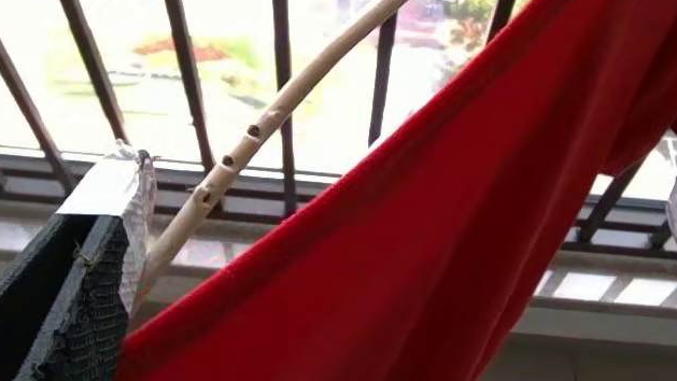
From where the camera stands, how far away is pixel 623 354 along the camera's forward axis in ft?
4.380

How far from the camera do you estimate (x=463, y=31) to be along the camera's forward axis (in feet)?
2.935

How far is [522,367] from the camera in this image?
1.335 meters

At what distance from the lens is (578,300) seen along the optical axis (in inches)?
44.80

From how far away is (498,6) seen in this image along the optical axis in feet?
2.722

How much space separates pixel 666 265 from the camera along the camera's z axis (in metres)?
1.143

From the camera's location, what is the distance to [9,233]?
4.090 feet
